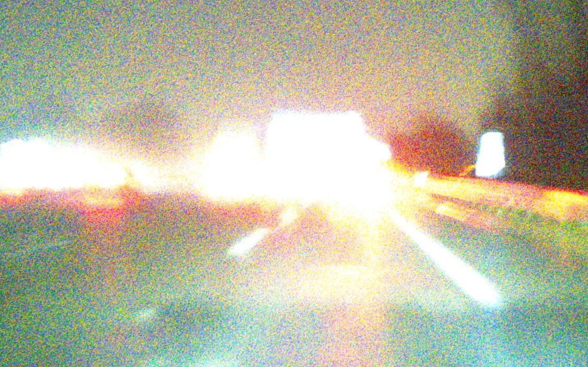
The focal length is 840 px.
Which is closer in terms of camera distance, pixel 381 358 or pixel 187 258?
pixel 381 358

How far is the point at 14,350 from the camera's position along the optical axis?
733 cm

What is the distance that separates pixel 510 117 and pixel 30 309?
104 feet

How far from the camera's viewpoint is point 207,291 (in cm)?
1075

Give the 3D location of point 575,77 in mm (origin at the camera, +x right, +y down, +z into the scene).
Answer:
(10054, -3618, 29128)

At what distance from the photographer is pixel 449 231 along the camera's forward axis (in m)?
38.8

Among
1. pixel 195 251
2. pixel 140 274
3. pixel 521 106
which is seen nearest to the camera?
pixel 140 274

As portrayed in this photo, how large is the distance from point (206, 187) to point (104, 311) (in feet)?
161

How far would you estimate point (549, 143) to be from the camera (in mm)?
37956

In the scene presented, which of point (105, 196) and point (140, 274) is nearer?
point (140, 274)

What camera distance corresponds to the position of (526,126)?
125 ft

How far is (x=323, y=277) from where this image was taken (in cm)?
1200

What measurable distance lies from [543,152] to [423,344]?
32268 millimetres

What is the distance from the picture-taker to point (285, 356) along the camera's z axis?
23.0ft

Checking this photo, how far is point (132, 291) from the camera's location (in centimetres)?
1099

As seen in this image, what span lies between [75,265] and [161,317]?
5.27 meters

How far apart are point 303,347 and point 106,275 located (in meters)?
5.58

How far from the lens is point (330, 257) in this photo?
14852mm

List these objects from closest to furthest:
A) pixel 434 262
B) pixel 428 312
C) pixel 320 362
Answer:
pixel 320 362 < pixel 428 312 < pixel 434 262

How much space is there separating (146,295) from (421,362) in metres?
4.40

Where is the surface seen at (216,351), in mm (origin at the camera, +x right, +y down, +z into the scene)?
(-656, 1368, 7272)

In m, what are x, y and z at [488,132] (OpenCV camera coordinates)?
(9.07, -2.28, 38.48)

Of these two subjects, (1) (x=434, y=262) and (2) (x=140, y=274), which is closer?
(2) (x=140, y=274)
